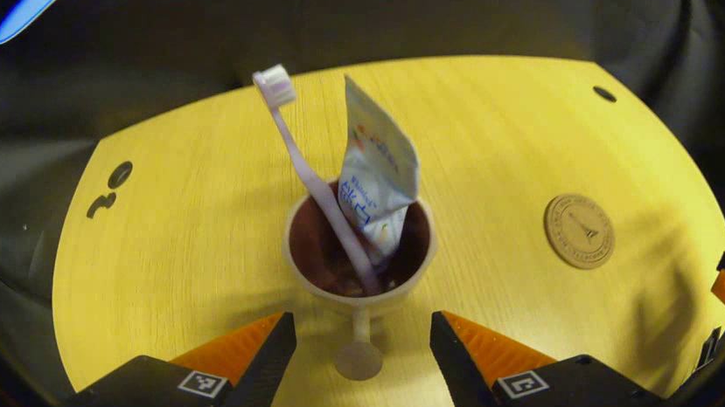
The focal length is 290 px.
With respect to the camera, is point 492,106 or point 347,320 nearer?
point 347,320

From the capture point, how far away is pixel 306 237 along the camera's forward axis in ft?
0.51

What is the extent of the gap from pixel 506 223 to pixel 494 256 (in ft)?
0.13

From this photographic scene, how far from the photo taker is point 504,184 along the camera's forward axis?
0.26m

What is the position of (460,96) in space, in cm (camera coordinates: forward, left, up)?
(34.0, -13.4, 16.5)

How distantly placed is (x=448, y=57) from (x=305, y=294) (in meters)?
0.44

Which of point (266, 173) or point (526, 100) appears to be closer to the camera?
point (266, 173)

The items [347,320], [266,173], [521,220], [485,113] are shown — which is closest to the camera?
[347,320]

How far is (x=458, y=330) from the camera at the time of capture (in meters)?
0.12

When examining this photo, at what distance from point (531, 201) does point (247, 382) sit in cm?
27.9

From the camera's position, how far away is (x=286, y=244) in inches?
5.22

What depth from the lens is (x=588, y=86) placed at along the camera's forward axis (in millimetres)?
365

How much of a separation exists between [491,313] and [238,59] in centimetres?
43.3

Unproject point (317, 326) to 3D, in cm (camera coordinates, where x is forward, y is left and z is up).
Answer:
(19.6, 3.4, -10.8)

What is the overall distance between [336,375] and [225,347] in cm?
11.1

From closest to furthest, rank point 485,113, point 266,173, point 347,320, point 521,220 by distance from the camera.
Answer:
point 347,320 → point 521,220 → point 266,173 → point 485,113

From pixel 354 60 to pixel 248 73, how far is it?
0.16 metres

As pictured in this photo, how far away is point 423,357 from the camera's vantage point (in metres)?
0.18

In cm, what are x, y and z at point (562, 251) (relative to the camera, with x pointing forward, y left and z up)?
(21.0, -18.6, -5.2)

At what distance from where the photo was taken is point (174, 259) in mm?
231

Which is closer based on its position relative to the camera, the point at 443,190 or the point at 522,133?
the point at 443,190

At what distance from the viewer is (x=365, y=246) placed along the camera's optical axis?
0.481ft

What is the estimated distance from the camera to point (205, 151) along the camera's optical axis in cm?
31.0
